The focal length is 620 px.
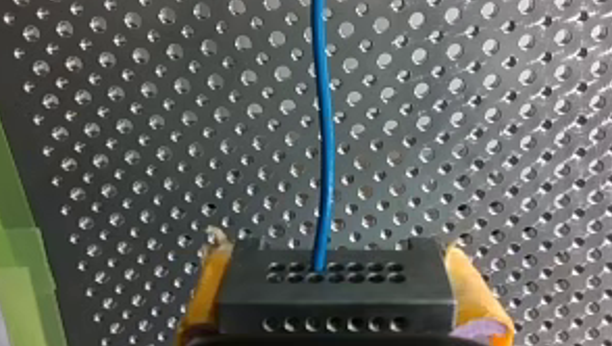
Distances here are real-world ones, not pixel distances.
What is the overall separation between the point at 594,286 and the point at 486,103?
0.149 m

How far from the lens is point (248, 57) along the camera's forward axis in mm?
366

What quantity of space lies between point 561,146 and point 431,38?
10.3cm

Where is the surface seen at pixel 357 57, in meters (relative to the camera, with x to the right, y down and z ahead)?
(0.030, -0.067, 0.363)

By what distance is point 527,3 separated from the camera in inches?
13.72

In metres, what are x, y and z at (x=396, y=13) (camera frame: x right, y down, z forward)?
(0.051, -0.090, 0.353)

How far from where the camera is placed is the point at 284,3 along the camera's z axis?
13.95 inches

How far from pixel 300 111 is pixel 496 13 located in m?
0.124

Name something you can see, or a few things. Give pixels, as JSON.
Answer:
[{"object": "blue cable", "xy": [323, 105]}, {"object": "black connector", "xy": [340, 284]}]

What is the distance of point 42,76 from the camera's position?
1.236 ft

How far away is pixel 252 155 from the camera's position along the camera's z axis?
387 mm

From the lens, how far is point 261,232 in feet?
1.330

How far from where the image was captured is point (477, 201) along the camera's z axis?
1.279 feet

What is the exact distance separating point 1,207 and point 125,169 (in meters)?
0.087

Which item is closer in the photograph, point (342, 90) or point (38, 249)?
point (342, 90)

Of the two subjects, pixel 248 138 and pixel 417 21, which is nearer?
pixel 417 21

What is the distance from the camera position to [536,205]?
389mm

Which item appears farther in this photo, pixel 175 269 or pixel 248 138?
pixel 175 269
